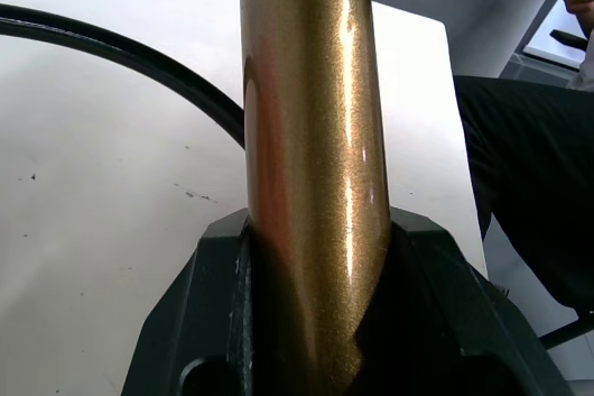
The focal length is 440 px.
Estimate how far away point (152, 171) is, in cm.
23.4
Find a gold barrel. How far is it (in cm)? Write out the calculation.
Pixel: (319, 214)
Edge pixels: (248, 176), (385, 171)
Span in pixels = √((385 - 248)² + (176 - 171)²) = 137 px
True span ≈ 2.4 cm
Distance = focal length · true span / span in pixels = 440 · 2.4 / 137 = 7.7 cm
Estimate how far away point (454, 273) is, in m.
0.063
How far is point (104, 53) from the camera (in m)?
0.133
